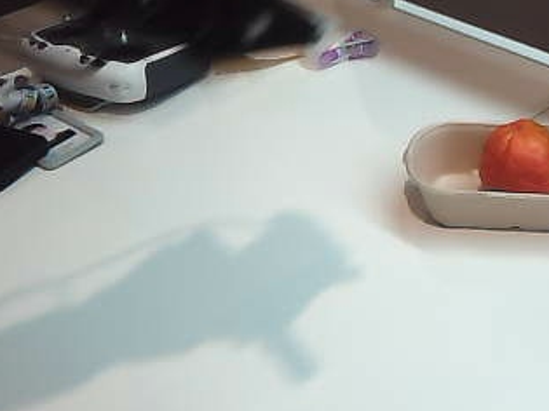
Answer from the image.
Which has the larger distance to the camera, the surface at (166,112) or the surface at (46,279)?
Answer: The surface at (166,112), I'd say.
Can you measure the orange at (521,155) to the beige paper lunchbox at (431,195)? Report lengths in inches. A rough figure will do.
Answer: approx 3 inches
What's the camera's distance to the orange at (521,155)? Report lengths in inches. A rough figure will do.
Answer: Its depth is about 25 inches.
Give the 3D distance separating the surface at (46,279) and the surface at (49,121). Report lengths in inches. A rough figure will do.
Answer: Just about 10 inches.
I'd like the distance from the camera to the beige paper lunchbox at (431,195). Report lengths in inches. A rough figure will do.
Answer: I'd say 25 inches.
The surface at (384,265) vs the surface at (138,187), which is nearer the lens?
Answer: The surface at (384,265).
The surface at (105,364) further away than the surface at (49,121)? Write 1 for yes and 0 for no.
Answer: 0
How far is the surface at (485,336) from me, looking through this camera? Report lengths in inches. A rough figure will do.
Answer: Roughly 22 inches.
